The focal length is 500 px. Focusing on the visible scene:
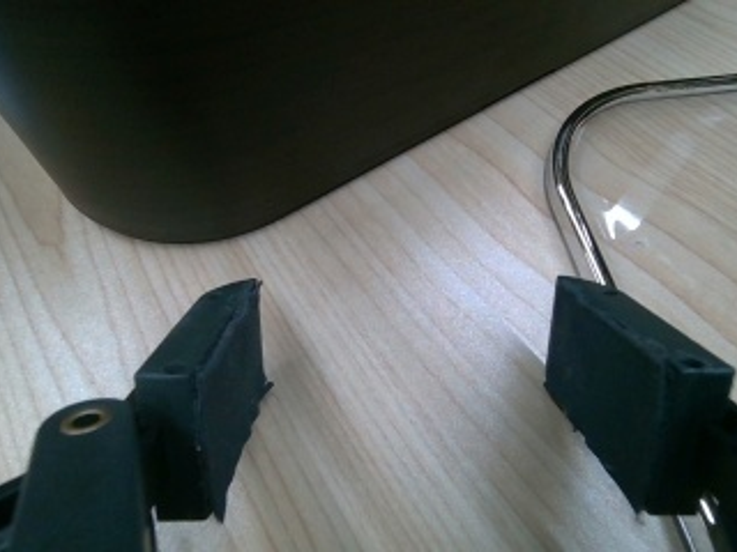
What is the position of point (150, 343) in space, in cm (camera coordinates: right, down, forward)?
(-4.8, 1.5, 10.9)

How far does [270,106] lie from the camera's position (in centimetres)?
9.8

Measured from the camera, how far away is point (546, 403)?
0.103m

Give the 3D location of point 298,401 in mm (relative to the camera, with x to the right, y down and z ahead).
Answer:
(-15, 26, 103)

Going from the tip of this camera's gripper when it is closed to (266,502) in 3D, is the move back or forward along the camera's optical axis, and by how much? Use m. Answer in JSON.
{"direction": "back", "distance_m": 0.020}

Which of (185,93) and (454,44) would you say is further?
(454,44)

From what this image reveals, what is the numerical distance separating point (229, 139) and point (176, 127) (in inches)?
0.41

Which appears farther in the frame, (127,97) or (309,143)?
(309,143)

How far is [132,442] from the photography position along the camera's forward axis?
5.3 cm

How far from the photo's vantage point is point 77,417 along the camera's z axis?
57 mm

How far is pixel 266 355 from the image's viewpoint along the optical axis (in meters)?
0.108

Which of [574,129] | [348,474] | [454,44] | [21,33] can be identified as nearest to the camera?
[21,33]

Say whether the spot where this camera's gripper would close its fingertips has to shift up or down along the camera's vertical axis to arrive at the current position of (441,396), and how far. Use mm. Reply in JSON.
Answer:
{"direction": "down", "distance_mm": 18}

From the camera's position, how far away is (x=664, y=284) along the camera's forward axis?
0.117m

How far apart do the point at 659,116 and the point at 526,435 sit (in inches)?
4.18

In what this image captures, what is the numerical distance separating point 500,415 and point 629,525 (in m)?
0.029

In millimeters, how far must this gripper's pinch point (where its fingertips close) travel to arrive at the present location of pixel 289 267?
29

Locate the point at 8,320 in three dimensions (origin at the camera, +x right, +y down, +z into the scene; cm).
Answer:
(-8.2, 1.0, 11.2)

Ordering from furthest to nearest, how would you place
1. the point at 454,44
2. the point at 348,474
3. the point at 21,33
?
the point at 454,44 > the point at 348,474 > the point at 21,33

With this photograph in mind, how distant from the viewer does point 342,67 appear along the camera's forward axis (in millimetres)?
101

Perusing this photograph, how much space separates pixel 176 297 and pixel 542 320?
0.084 meters

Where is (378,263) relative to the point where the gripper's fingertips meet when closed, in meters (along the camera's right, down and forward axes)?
(-0.005, -0.009, 0.008)

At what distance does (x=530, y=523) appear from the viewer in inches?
3.59

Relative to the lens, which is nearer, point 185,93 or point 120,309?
point 185,93

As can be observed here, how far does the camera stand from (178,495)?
2.44 inches

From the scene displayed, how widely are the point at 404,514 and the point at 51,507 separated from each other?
0.206ft

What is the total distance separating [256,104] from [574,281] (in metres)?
0.067
